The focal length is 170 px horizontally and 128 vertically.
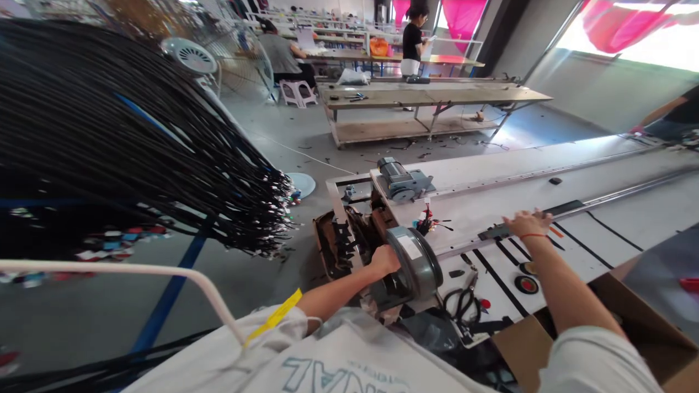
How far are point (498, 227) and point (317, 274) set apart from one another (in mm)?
1359

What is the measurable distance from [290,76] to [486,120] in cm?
317.0

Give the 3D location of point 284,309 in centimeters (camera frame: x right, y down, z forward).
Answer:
(-5.1, 12.5, 17.1)

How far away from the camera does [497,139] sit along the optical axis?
215.7cm

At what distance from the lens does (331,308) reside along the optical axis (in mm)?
351

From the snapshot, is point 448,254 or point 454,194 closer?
point 448,254

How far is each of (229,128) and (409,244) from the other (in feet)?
3.658

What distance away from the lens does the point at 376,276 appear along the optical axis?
1.260ft

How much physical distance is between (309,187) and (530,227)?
1837 mm

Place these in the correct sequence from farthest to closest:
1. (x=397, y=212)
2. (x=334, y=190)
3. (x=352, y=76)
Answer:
(x=352, y=76) > (x=334, y=190) > (x=397, y=212)

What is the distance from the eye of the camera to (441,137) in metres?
2.275

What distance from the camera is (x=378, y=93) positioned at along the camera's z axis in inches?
62.29

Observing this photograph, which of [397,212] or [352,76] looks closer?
[397,212]

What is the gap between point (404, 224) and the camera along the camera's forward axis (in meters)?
0.572

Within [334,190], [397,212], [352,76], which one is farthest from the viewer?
[352,76]

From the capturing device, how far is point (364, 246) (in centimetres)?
93.9

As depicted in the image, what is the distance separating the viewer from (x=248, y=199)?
1.119m

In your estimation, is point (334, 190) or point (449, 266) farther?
point (334, 190)

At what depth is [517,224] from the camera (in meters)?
0.358

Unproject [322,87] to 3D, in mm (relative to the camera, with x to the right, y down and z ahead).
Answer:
(-223, -1311, 1707)

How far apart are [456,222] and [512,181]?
0.457 meters

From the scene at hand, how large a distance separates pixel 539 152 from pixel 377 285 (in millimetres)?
1321

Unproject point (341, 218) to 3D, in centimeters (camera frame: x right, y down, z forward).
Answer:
(-2.4, 10.7, 69.3)
